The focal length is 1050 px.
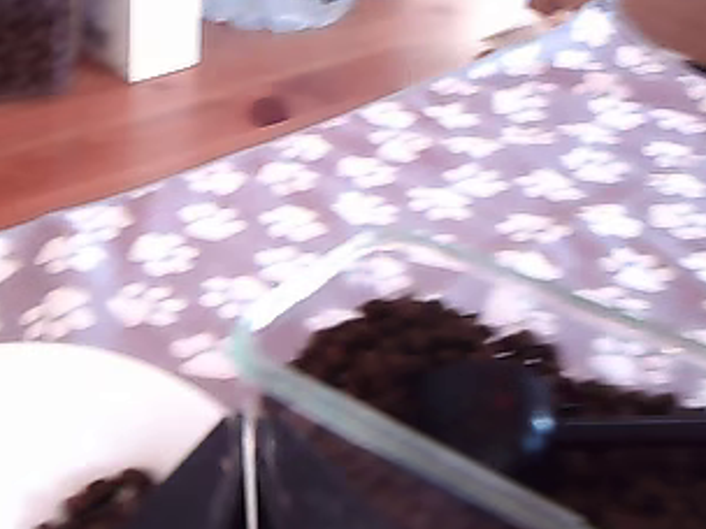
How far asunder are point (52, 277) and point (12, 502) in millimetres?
187

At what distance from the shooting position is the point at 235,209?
54.4cm

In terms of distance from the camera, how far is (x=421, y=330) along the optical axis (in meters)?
0.40

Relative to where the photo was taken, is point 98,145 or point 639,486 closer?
point 639,486

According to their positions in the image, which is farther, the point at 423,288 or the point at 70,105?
the point at 70,105

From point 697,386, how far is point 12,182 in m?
0.34

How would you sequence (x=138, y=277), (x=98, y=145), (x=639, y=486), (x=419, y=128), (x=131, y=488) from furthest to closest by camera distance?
1. (x=419, y=128)
2. (x=98, y=145)
3. (x=138, y=277)
4. (x=639, y=486)
5. (x=131, y=488)

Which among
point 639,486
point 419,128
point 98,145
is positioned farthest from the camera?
point 419,128

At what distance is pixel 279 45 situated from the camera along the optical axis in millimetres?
745

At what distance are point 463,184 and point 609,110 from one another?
0.529 feet

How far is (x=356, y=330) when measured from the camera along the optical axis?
0.40 meters

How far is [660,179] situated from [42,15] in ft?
1.22

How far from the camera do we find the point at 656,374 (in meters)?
0.48

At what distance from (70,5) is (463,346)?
13.66 inches

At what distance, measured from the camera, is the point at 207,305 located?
1.551ft

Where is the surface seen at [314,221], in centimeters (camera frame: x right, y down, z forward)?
(-2.0, -2.2, 54.7)

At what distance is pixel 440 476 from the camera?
318 mm

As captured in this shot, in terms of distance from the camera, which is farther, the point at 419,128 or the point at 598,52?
the point at 598,52

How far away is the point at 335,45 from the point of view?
2.486 ft

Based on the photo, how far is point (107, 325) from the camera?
1.465ft

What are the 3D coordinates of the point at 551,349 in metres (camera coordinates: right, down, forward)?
(0.073, 0.031, 0.406)

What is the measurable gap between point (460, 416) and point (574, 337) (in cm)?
16.0

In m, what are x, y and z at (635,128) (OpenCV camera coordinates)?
(0.176, -0.086, 0.690)
